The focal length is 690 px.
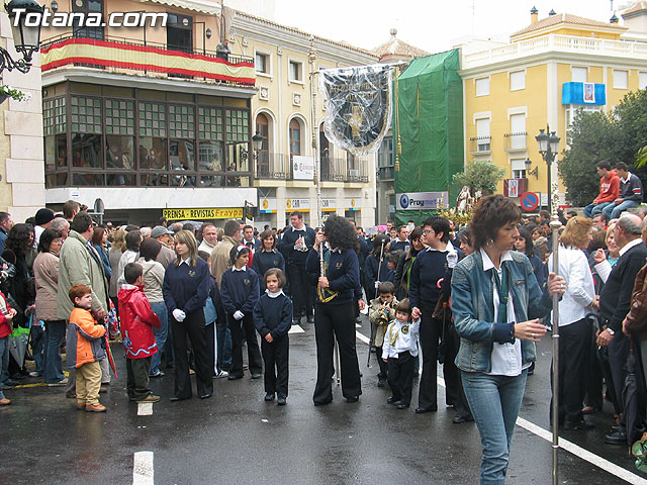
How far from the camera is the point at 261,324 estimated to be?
7.72 metres

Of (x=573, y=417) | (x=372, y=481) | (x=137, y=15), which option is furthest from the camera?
(x=137, y=15)

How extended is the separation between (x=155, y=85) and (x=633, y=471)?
24.8 metres

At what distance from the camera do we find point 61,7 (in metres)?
26.4

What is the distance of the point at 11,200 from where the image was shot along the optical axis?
46.4 ft

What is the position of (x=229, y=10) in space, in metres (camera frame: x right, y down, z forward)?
(-4.23, -10.50, 31.42)

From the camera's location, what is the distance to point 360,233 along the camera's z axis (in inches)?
721

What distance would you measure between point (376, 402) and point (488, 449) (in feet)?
11.4

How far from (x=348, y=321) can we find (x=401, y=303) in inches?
25.1

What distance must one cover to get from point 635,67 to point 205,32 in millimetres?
28690

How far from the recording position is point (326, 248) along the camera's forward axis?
29.5 feet

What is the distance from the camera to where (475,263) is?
170 inches

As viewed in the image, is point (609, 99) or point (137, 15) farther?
point (609, 99)

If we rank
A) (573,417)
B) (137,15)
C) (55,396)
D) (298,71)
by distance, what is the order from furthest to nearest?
(298,71), (137,15), (55,396), (573,417)

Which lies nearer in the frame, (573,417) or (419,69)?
(573,417)

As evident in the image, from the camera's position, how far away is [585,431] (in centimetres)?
646

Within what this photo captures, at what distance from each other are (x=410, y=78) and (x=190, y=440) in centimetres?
4294

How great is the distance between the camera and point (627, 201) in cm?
1387

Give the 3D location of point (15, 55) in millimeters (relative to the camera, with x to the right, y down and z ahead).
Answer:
(-6154, -3749, 13875)

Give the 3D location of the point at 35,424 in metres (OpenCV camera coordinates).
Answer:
(-2.87, 1.82, 6.91)

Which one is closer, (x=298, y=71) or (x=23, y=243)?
(x=23, y=243)

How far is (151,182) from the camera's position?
28.1 meters

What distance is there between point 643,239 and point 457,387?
228 cm
